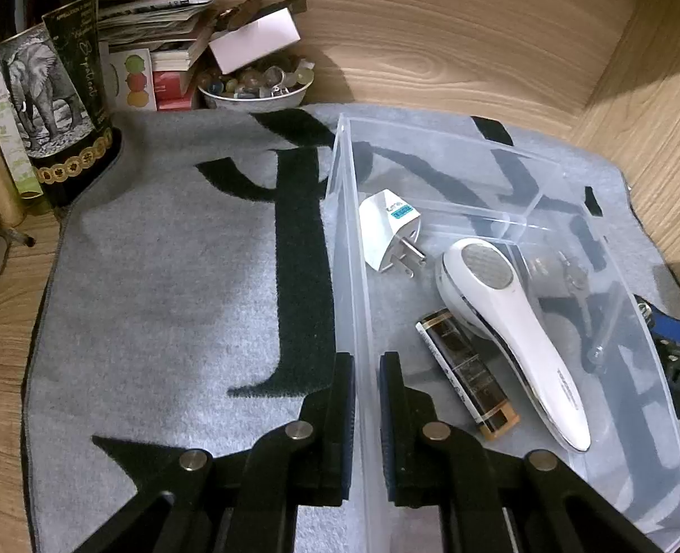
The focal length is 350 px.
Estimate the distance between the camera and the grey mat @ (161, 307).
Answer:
7.0 inches
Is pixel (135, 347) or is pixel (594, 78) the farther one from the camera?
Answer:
pixel (594, 78)
